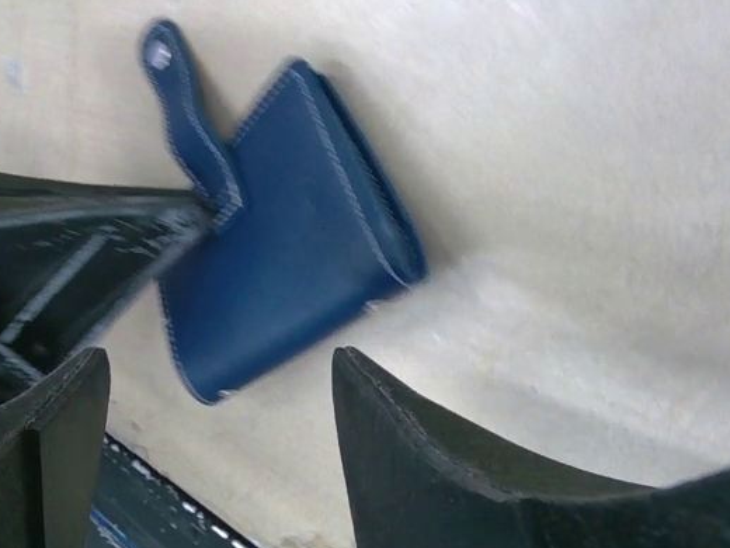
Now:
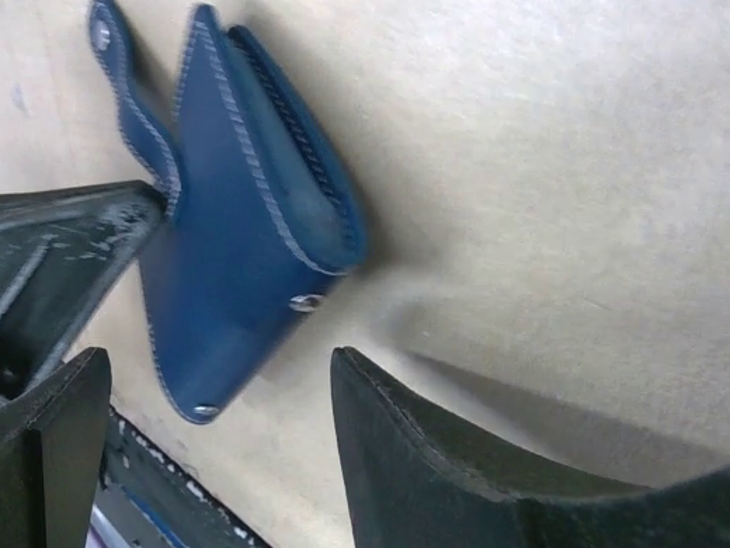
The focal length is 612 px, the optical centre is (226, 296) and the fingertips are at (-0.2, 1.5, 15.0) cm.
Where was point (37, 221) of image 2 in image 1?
[103, 214]
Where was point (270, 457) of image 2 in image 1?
[244, 436]
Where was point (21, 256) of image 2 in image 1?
[78, 242]
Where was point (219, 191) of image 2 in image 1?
[287, 210]
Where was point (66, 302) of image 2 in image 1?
[107, 289]
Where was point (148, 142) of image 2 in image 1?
[204, 158]
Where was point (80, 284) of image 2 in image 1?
[124, 274]
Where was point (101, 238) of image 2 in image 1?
[153, 236]
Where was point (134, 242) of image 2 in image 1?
[183, 245]
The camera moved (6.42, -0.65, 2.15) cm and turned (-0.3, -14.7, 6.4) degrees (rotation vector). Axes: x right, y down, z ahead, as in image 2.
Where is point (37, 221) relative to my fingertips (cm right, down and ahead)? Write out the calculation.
In image 1: (103, 214)
Lens distortion: small
Corrected for the turn = (103, 214) rotated by (0.3, 14.7, -6.4) degrees = (253, 218)
Parallax in x = 253 - 37 = 216 px
Pixels from centre = 253 - 226 = 27 px
Depth = (focal length * move right - pixels from centre * move ahead) / parallax = (612 * 6.42 - 27 * 2.15) / 216 = (3929.04 - 58.05) / 216 = 3870.99 / 216 = 17.9 cm
Right of the camera = (x - centre x) * depth / focal length = (37 - 226) * 17.9 / 612 = -5.5 cm
Down from the camera = (y - centre y) * depth / focal length = (221 - 296) * 17.9 / 612 = -2.2 cm
From the fingertips = (right, down, depth) - fingertips = (-5.5, -2.2, 17.9) - (-0.2, 1.5, 15.0) = (-5.3, -3.7, 2.9) cm
Between the fingers? no
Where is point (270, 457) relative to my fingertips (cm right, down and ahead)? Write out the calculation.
In image 1: (244, 436)
Lens distortion: small
Corrected for the turn = (244, 436) rotated by (0.3, 14.7, -6.4) degrees = (422, 427)
Parallax in x = 422 - 270 = 152 px
Pixels from centre = 422 - 226 = 196 px
Depth = (focal length * move right - pixels from centre * move ahead) / parallax = (612 * 6.42 - 196 * 2.15) / 152 = (3929.04 - 421.4) / 152 = 3507.64 / 152 = 23.1 cm
Right of the camera = (x - centre x) * depth / focal length = (270 - 226) * 23.1 / 612 = 1.7 cm
Down from the camera = (y - centre y) * depth / focal length = (457 - 296) * 23.1 / 612 = 6.1 cm
From the fingertips = (right, down, depth) - fingertips = (1.7, 6.1, 23.1) - (-0.2, 1.5, 15.0) = (1.9, 4.6, 8.1) cm
Between the fingers? no
